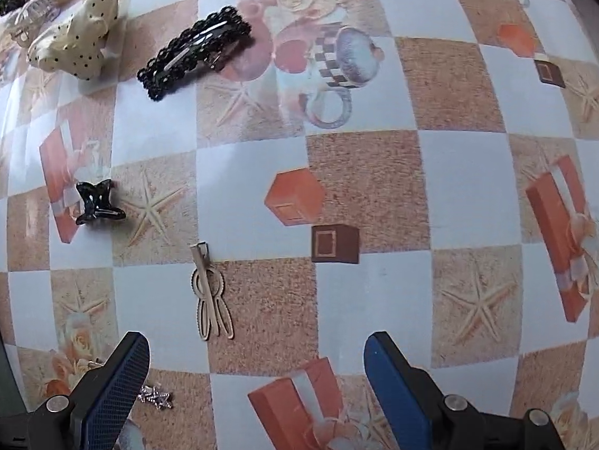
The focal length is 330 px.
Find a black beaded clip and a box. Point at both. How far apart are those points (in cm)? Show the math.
Black beaded clip: pixel (209, 37), depth ≈ 17.3 cm
Box: pixel (295, 197), depth ≈ 17.3 cm
Gap in the image plane ≈ 11.8 cm
Depth gap = 17.3 − 17.3 = 0.0 cm
Distance = √(gap in the image plane² + depth gap²) = √(11.8² + 0.0²) = 11.8 cm
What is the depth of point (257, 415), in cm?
17.7
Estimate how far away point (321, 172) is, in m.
0.170
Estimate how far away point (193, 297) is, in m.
0.186
